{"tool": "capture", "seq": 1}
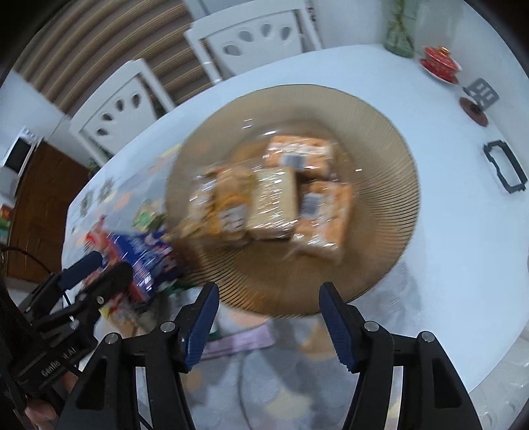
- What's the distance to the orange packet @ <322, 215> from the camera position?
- Roughly 0.191 metres.
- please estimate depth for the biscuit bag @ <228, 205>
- Roughly 0.204 metres.
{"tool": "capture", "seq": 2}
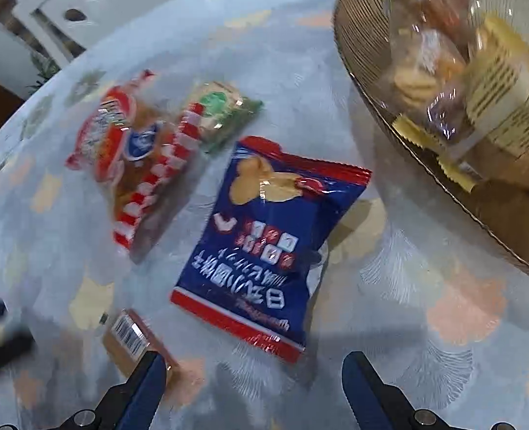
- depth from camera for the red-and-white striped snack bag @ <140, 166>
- Roughly 0.169 metres.
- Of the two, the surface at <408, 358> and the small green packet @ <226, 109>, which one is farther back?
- The small green packet @ <226, 109>.
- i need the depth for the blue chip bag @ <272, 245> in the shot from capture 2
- Roughly 0.153 metres.
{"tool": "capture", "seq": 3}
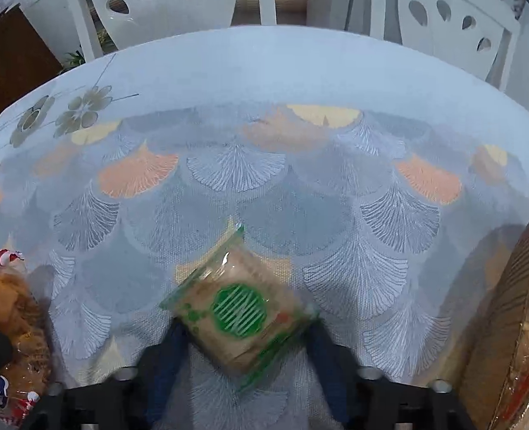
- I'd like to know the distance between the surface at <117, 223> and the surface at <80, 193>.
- Roughly 0.049 metres.
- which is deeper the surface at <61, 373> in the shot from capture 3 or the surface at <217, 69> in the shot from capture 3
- The surface at <217, 69> in the shot from capture 3.
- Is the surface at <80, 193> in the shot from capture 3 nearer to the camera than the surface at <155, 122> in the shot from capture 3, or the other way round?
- The surface at <80, 193> in the shot from capture 3.
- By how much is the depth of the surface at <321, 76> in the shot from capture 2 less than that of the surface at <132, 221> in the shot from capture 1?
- 0.098 metres.
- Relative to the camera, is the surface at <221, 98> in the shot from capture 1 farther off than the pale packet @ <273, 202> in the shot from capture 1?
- Yes.
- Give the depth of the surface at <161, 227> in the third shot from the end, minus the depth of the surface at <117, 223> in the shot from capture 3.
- 0.156 metres.
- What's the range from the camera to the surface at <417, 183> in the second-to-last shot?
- Roughly 0.169 metres.
